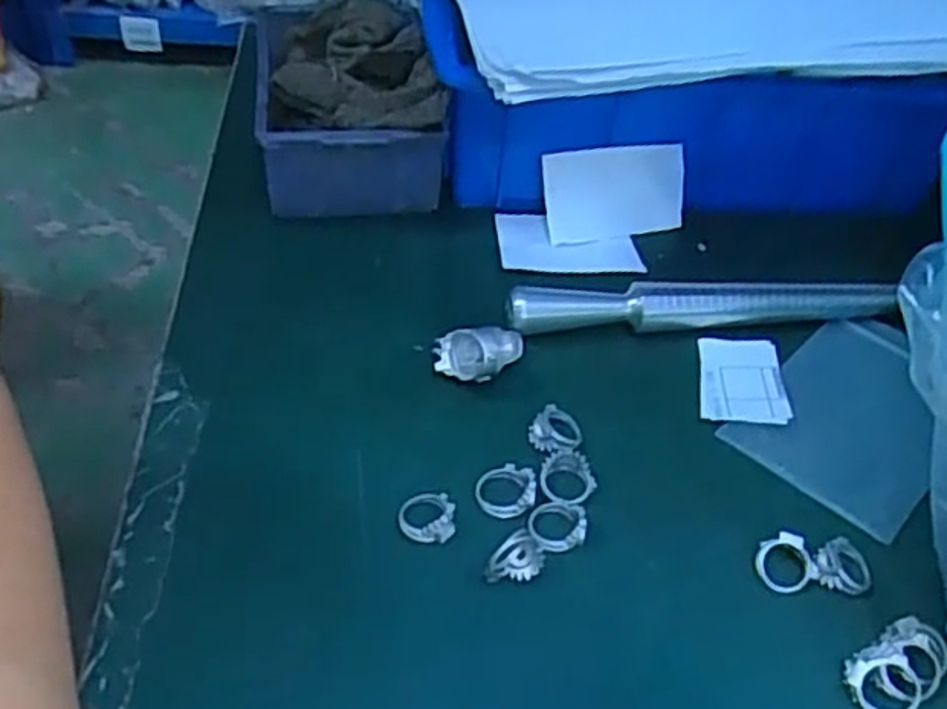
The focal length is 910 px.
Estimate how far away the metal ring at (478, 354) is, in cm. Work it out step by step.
Edges: (433, 353), (523, 350)
Real size ≈ 4.0 cm
Size in the image = √((523 − 433)² + (353 − 350)²) = 90 px
Depth = focal length × real size / size in the image = 910 × 4.0 / 90 = 40.4 cm
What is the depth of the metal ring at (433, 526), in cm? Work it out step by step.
Edges: (397, 517), (455, 517)
Real size ≈ 2.2 cm
Size in the image = 455 − 397 = 58 px
Depth = focal length × real size / size in the image = 910 × 2.2 / 58 = 34.5 cm
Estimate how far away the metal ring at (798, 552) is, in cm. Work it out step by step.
Edges: (785, 530), (785, 594)
Real size ≈ 2.4 cm
Size in the image = 594 − 530 = 64 px
Depth = focal length × real size / size in the image = 910 × 2.4 / 64 = 34.1 cm
